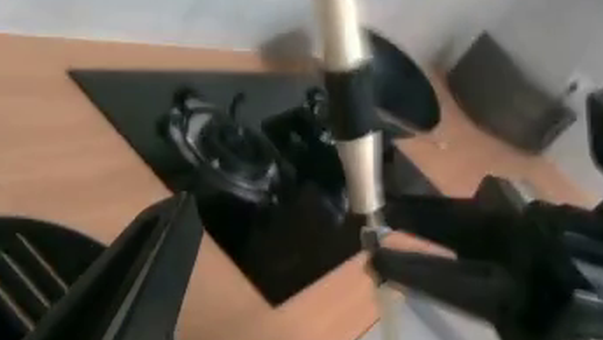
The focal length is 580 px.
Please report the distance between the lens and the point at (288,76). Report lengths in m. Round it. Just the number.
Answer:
1.2
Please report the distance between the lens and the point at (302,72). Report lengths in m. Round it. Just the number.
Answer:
1.2
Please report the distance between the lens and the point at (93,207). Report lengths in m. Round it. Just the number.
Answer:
0.6
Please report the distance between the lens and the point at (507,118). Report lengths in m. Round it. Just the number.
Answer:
1.6
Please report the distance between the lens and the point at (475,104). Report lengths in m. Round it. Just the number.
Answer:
1.7
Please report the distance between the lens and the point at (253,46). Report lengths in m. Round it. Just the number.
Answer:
1.2
